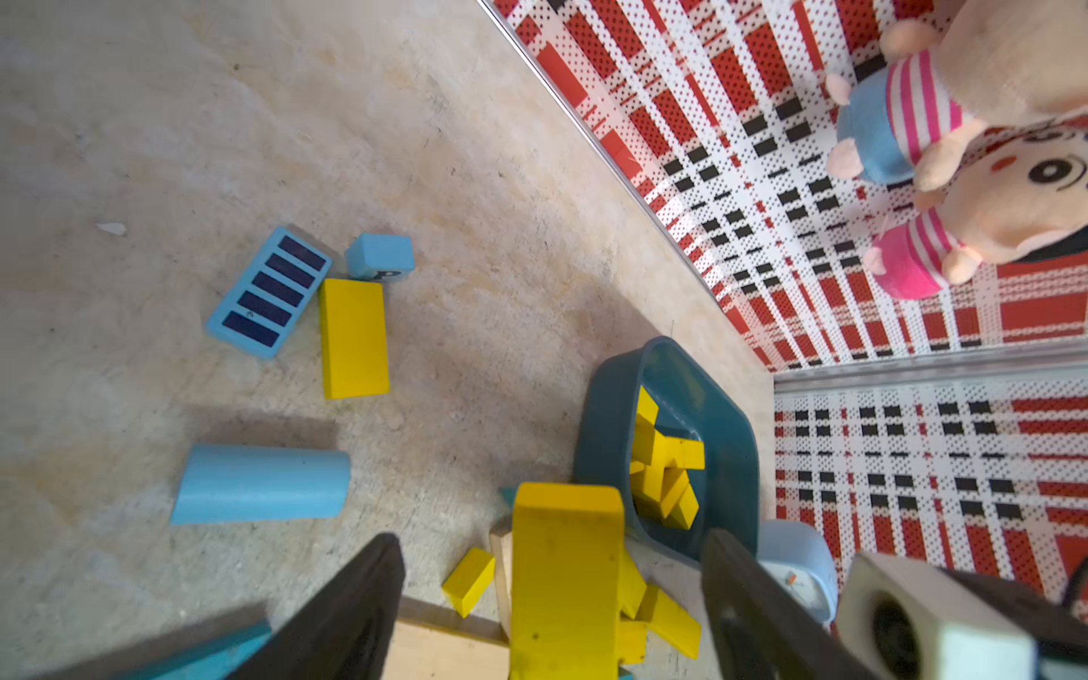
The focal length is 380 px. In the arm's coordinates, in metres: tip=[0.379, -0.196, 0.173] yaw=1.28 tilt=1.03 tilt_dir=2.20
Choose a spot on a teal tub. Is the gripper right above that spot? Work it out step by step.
Teal tub: pixel (606, 412)
Spot straight below the gripper: (549, 552)
Gap right in the image ≈ 0.185 m
Gap up in the image ≈ 0.053 m
Image right, in the arm's axes = (cos(yaw), sin(yaw)) = (cos(1.28), sin(1.28)) = (0.287, 0.958)
Image up, in the arm's axes = (-sin(yaw), cos(yaw)) = (-0.958, 0.287)
Move = gap right × image right + gap up × image up = 0.185 × (0.287, 0.958) + 0.053 × (-0.958, 0.287) = (0.002, 0.192) m
Target = tip + move = (0.379, -0.196) + (0.002, 0.192) = (0.381, -0.004) m
Distance to move = √(0.002² + 0.192²) = 0.192 m
Lined up (within 0.02 m)? 0.192 ≥ 0.02, so no
